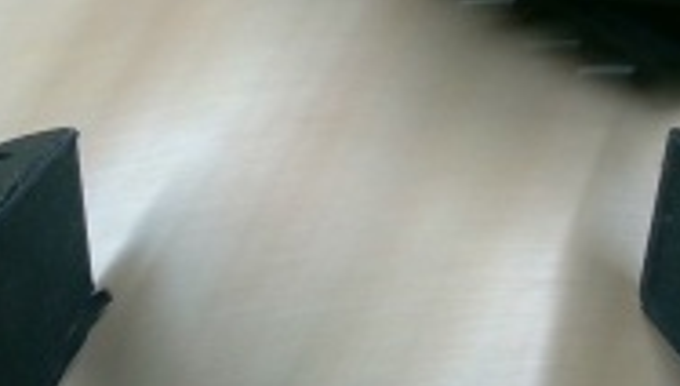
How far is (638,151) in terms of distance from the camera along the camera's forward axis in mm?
113

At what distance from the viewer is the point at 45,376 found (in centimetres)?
8.1

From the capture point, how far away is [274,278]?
4.10 inches

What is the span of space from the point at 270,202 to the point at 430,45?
3.5cm

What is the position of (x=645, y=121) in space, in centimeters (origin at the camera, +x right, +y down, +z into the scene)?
(4.4, -1.0, 11.5)

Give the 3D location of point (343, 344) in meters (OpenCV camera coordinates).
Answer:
(0.000, 0.019, 0.100)

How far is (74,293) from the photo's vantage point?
0.09m

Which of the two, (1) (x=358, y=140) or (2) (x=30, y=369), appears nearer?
(2) (x=30, y=369)

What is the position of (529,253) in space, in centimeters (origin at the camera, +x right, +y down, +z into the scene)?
(2.5, 0.8, 10.6)

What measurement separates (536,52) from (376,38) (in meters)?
0.02

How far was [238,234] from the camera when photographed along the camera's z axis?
0.11 m

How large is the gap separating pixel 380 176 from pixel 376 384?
0.095ft

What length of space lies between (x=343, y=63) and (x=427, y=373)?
0.05 m

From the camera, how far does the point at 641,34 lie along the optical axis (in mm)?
114

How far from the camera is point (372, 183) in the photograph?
11.0 cm

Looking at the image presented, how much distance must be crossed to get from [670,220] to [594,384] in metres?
0.02

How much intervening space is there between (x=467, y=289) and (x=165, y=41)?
2.30 inches

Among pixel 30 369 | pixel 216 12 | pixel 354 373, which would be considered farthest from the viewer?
pixel 216 12

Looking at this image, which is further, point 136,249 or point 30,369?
point 136,249

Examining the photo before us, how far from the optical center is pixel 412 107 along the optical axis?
116 millimetres

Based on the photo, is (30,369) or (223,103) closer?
(30,369)

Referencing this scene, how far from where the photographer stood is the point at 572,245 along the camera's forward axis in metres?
0.11

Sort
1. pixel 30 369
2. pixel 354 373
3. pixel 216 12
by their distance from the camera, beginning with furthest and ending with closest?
1. pixel 216 12
2. pixel 354 373
3. pixel 30 369
